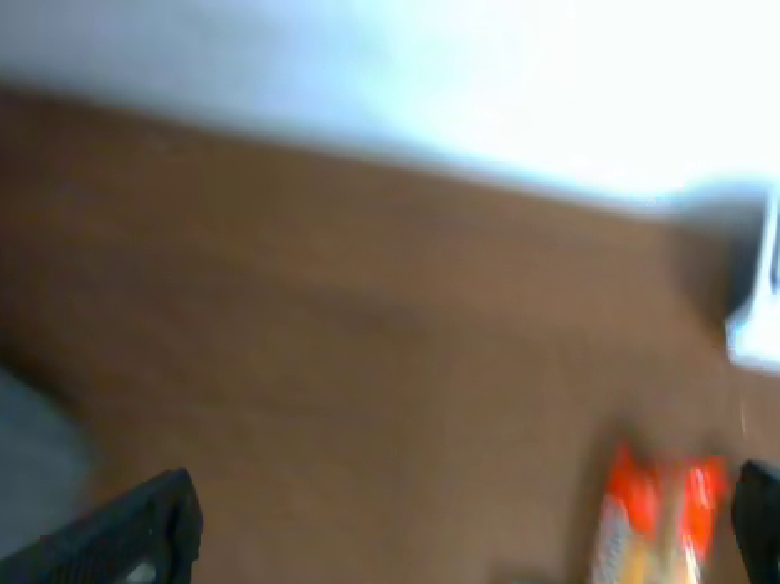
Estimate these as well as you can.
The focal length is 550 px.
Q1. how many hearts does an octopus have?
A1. an octopus has three hearts.

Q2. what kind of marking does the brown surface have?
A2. faint darker streaks

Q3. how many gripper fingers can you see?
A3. there are two gripper fingers in view.

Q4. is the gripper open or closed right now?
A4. it's open

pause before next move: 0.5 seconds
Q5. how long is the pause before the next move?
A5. 0.5 seconds

Q6. Looking at the wrist camera feed, what's the up/down separation between the orange packet located at (661, 519) and the gripper's pointing line?
A6. 9.8 inches down.

